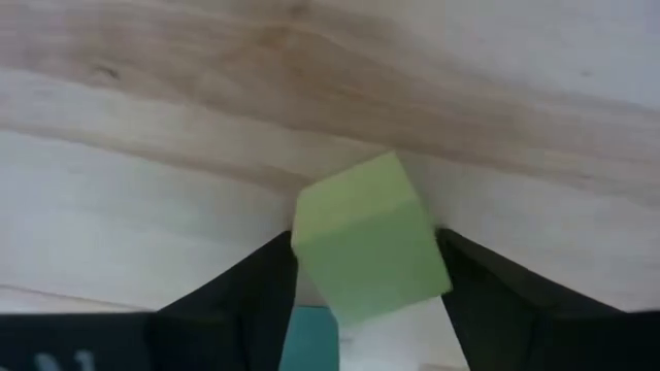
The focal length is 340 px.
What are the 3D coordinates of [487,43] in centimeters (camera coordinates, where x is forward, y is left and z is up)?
(8.6, -3.9, 3.7)

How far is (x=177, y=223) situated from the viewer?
108mm

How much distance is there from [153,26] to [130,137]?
0.104ft

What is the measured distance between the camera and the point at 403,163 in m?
0.099

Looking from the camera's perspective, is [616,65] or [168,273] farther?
[168,273]

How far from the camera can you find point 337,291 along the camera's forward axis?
0.087 metres

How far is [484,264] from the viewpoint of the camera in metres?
0.079

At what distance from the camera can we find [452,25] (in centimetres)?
8.4

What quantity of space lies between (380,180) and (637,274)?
0.341ft

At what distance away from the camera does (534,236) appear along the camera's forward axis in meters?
0.110

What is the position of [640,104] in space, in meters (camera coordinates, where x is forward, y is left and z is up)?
(0.092, -0.085, 0.023)

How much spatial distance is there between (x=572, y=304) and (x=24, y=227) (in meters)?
0.153

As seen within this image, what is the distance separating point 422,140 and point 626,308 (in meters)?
0.106

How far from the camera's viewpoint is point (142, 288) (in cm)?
11.9

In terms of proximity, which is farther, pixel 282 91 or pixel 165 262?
pixel 165 262

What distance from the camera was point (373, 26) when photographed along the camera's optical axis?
8.4 cm

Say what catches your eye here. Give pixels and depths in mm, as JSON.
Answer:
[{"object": "light green cube", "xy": [372, 232], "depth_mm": 81}]
